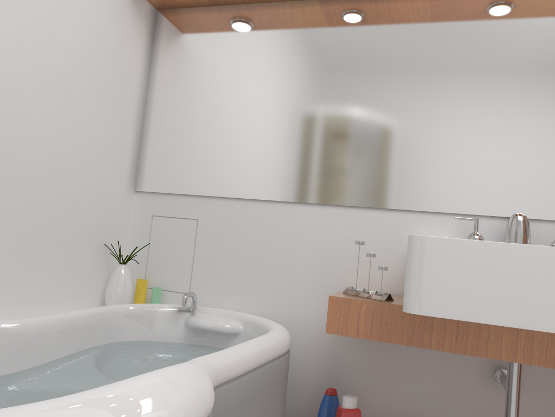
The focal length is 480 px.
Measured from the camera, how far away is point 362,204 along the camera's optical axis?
1931mm

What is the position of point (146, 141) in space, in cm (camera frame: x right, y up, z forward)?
(-62, 32, 227)

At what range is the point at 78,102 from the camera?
1.87m

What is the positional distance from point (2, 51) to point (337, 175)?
126cm

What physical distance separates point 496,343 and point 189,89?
5.36 feet

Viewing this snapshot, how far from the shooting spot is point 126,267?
2.07m

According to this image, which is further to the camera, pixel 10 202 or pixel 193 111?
pixel 193 111

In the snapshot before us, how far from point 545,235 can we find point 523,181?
0.68 feet

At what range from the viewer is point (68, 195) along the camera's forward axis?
1852mm

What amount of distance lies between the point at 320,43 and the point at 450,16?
527 millimetres

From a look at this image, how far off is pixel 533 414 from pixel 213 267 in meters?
1.33

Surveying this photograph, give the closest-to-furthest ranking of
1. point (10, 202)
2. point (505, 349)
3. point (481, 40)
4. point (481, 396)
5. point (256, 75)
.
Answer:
point (505, 349) → point (10, 202) → point (481, 396) → point (481, 40) → point (256, 75)

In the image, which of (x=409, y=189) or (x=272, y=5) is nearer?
(x=409, y=189)

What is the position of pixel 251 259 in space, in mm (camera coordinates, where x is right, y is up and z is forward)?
(-113, -217, 2060)

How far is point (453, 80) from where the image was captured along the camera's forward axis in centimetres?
187

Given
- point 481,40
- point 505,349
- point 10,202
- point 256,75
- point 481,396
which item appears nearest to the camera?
point 505,349

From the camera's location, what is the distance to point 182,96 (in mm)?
2234

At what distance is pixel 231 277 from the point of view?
2.08 metres

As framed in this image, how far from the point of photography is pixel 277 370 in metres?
1.51

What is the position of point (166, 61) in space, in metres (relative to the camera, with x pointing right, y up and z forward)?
(-0.53, 0.70, 2.28)

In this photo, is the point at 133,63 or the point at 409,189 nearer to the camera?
the point at 409,189

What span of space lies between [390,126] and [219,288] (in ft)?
3.25

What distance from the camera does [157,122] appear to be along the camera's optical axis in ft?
7.41
